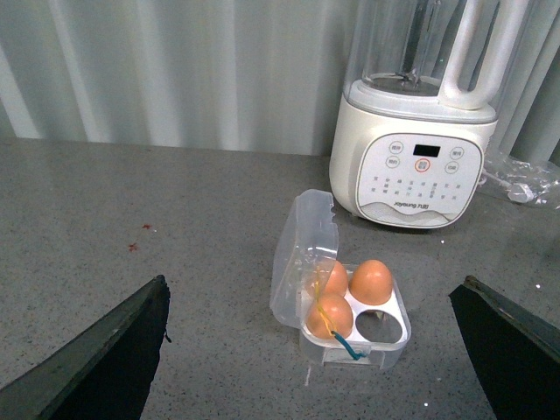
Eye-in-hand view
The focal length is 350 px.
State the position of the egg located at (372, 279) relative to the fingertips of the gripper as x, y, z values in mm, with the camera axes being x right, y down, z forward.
82, 42, 240
